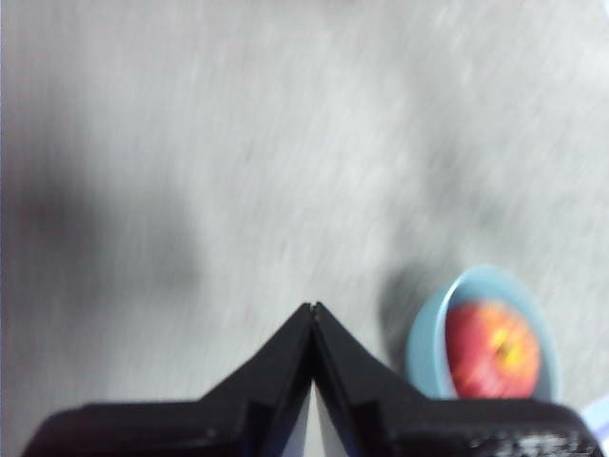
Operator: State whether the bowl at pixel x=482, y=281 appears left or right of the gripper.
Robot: Right.
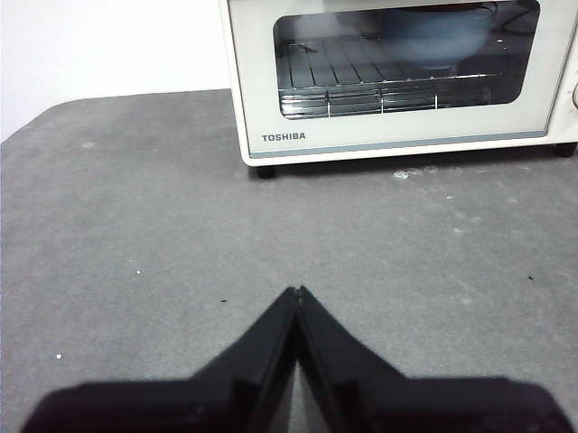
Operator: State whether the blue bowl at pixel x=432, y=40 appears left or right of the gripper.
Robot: Right.
